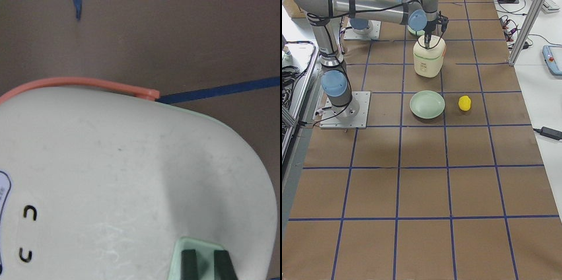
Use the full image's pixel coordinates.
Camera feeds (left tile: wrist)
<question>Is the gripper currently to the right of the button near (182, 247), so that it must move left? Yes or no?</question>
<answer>Yes</answer>
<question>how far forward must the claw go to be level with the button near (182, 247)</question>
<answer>8mm</answer>
